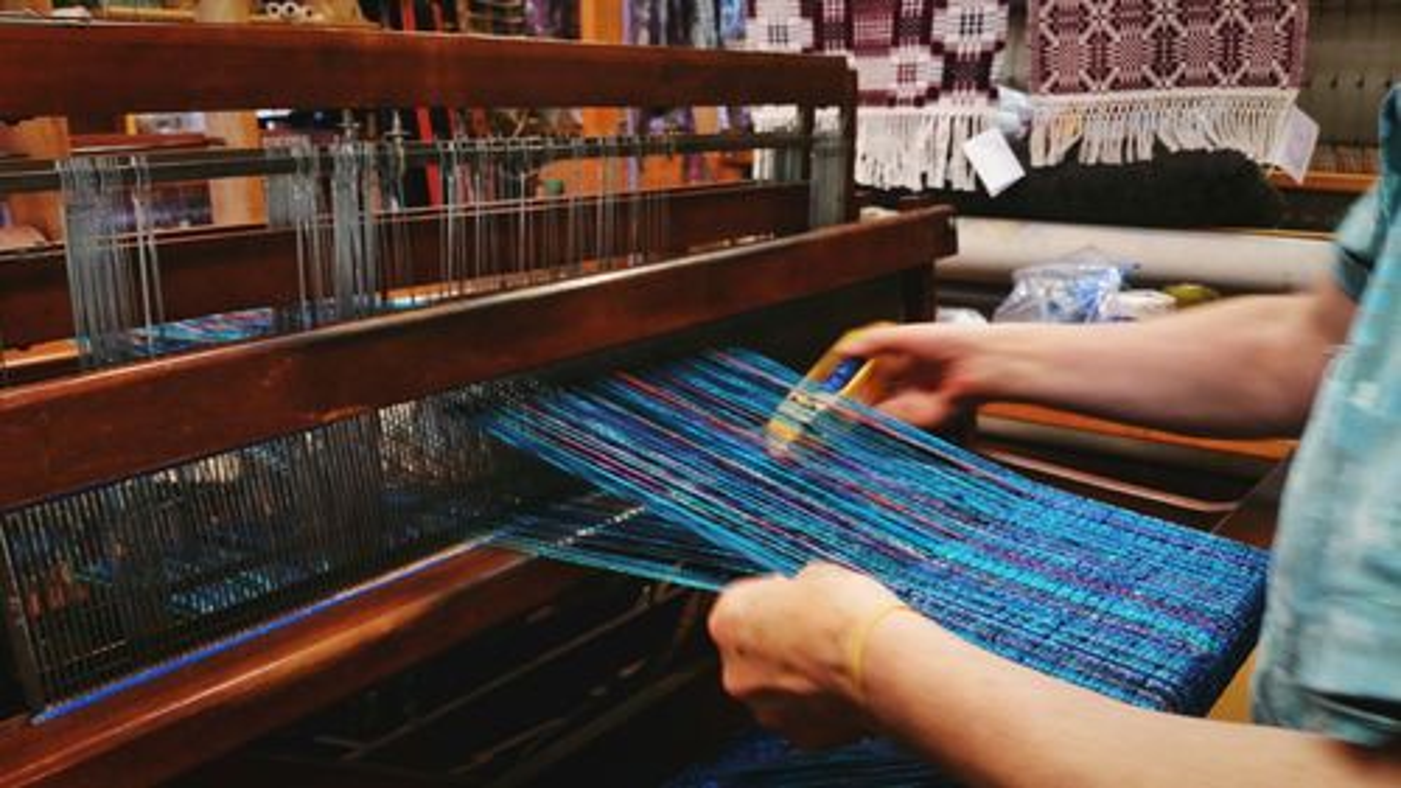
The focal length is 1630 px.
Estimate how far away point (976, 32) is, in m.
1.746
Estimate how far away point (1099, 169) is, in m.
1.828
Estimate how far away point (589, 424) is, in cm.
97.9
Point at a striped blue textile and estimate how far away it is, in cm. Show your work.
Location: (886, 525)
Edges: (500, 413), (1251, 632)
Span in the image = √((1251 − 500)² + (632 − 413)²) = 782 px
Real span ≈ 46.5 cm
Depth = focal length × real span / span in the image = 1630 × 46.5 / 782 = 96.9 cm
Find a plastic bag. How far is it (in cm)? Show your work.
Location: (1063, 290)
Edges: (993, 315), (1130, 267)
Span in the image = √((1130 − 993)² + (315 − 267)²) = 145 px
Real span ≈ 15.5 cm
Depth = focal length × real span / span in the image = 1630 × 15.5 / 145 = 174.2 cm
